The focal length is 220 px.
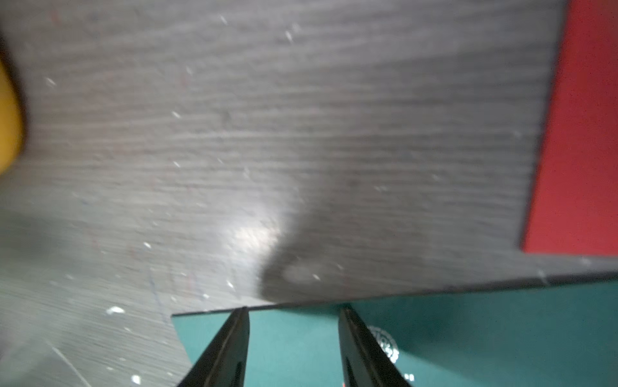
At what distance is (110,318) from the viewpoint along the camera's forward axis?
0.15 m

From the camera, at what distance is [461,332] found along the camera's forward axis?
8.1 centimetres

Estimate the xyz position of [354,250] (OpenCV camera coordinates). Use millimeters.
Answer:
(21, 20, 84)

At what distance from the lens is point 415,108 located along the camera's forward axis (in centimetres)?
6.5

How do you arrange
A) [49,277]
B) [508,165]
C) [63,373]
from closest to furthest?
[508,165]
[49,277]
[63,373]

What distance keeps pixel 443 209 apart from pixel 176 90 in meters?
0.10

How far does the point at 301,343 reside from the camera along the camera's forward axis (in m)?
0.10

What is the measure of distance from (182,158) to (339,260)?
3.03 inches

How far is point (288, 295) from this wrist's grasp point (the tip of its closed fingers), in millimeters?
10

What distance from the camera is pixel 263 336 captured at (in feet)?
0.36

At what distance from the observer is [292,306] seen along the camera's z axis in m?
0.10

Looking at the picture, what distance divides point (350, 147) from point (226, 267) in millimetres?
78

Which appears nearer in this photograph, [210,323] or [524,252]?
[524,252]

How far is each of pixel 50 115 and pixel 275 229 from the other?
124 mm

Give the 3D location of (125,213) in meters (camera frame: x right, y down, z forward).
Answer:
(-0.091, 0.009, 0.112)

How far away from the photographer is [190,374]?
0.202 feet

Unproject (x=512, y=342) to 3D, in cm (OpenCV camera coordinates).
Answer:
(7.6, 4.9, 7.7)

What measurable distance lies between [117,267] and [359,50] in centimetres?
16.2

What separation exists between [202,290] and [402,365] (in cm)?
9.9

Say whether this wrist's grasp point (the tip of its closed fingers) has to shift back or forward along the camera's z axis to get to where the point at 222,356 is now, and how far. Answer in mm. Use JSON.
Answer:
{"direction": "back", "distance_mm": 28}

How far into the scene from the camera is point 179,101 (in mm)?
85

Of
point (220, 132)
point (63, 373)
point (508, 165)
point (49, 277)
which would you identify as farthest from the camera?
point (63, 373)

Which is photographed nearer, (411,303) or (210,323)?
(411,303)

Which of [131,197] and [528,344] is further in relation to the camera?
[131,197]

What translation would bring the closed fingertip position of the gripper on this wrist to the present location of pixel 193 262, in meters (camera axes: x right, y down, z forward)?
(-0.054, -0.018, 0.014)

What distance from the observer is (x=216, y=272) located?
0.352ft

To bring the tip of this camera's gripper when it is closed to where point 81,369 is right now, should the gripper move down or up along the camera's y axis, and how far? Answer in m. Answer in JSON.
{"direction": "down", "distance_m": 0.088}
